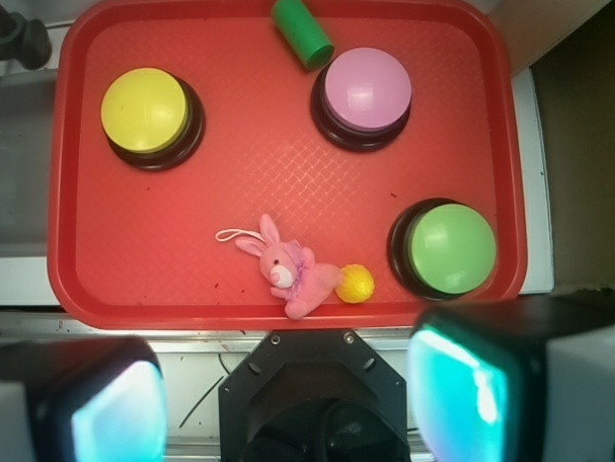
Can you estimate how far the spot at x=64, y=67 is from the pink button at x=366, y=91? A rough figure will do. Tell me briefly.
Looks like 11 inches.
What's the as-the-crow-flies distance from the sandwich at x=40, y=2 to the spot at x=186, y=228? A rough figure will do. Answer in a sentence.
I can't answer that: there isn't a sandwich in the photo.
